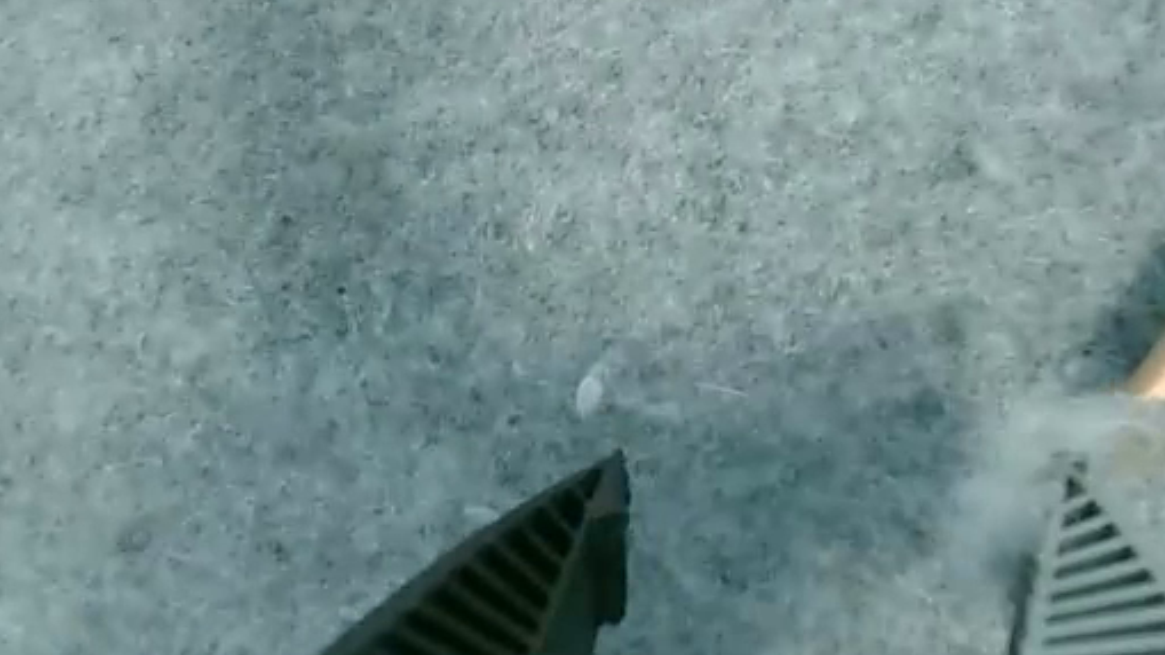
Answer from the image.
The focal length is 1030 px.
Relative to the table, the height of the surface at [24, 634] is 0.0 centimetres.
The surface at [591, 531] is 3.0 centimetres above the table.
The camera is 14.4 centimetres above the table.
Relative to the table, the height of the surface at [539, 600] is 3.8 centimetres.
